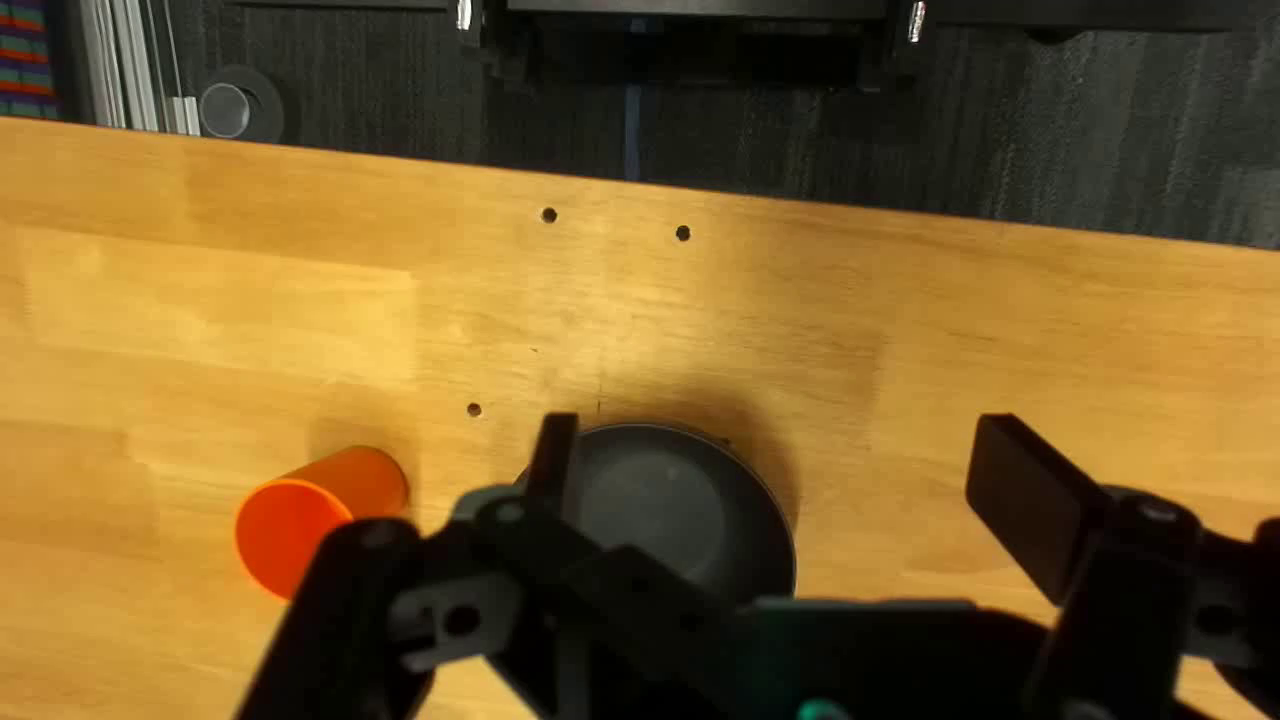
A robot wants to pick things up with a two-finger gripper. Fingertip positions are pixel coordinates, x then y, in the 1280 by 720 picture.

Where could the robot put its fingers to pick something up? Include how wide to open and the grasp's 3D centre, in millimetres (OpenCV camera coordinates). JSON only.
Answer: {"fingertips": [[296, 450], [300, 587]], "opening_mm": 90, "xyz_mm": [-205, 95, 439]}

